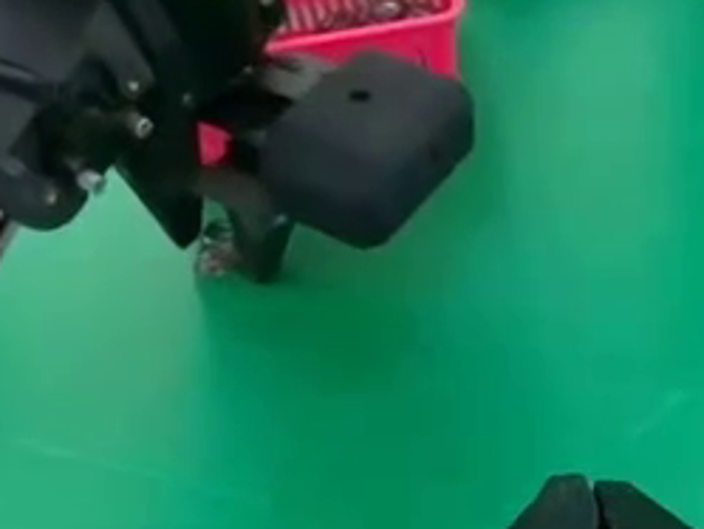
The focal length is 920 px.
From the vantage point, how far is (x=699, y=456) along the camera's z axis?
254 millimetres

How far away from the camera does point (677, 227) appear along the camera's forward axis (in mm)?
323

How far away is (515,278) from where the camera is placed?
1.074 feet

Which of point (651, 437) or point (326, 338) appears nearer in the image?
point (651, 437)

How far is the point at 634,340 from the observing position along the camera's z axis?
29.2cm

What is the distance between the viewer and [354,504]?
10.96 inches

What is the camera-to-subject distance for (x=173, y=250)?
393mm

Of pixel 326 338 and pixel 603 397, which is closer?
pixel 603 397

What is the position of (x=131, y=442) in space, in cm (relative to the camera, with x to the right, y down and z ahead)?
(-7.3, 6.1, 32.4)

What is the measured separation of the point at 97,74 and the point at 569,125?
207mm

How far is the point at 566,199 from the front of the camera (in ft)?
1.147

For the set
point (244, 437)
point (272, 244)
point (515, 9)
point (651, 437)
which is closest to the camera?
point (651, 437)

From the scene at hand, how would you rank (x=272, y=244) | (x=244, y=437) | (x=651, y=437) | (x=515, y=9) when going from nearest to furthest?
(x=651, y=437)
(x=244, y=437)
(x=272, y=244)
(x=515, y=9)

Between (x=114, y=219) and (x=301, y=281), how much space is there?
0.105 meters

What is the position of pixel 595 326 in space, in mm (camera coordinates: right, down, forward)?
(82, 21, 300)

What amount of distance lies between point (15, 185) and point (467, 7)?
11.63 inches

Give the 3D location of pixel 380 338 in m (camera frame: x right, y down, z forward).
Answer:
(0.011, 0.026, 0.326)

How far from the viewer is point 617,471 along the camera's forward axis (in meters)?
0.259

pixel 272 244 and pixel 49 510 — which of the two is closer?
pixel 49 510

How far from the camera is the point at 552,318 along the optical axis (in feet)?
1.014

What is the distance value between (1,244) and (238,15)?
0.205 m

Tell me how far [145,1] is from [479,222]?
0.503 feet

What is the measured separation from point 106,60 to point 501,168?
0.179 metres
